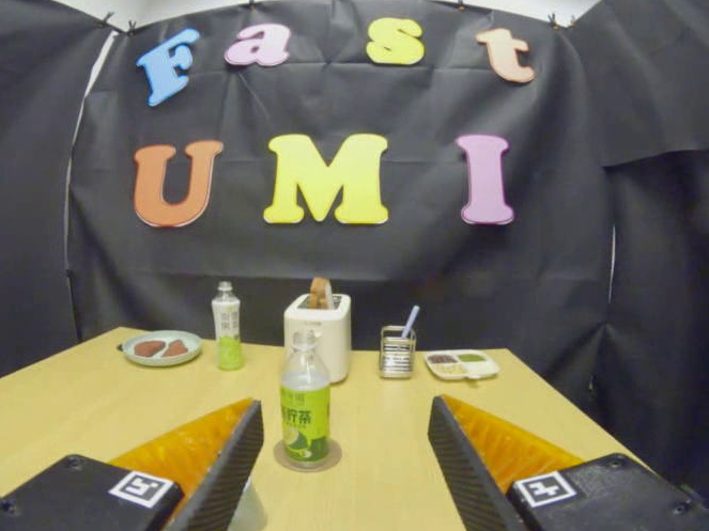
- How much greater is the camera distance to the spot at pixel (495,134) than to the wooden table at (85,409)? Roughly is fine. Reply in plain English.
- From the viewpoint, the spot at pixel (495,134) is farther than the wooden table at (85,409) by approximately 49 centimetres.
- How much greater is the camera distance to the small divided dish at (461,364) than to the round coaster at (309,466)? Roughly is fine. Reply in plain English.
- From the viewpoint, the small divided dish at (461,364) is farther than the round coaster at (309,466) by approximately 34 centimetres.
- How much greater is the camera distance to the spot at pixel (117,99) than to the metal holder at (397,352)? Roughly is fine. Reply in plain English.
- From the viewpoint, the spot at pixel (117,99) is farther than the metal holder at (397,352) by approximately 20 centimetres.
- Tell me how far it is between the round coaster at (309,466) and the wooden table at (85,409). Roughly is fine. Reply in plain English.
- A straight line from the round coaster at (309,466) to the wooden table at (85,409) would be 42 centimetres long.
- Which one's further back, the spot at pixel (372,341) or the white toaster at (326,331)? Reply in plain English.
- Looking at the spot at pixel (372,341) and the white toaster at (326,331), the one further back is the spot at pixel (372,341).
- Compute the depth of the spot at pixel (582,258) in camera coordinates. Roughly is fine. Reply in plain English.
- The camera sees the spot at pixel (582,258) at a depth of 88 centimetres.
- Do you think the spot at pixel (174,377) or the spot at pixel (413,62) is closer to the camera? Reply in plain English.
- Between the spot at pixel (174,377) and the spot at pixel (413,62), the one that comes first in depth is the spot at pixel (174,377).
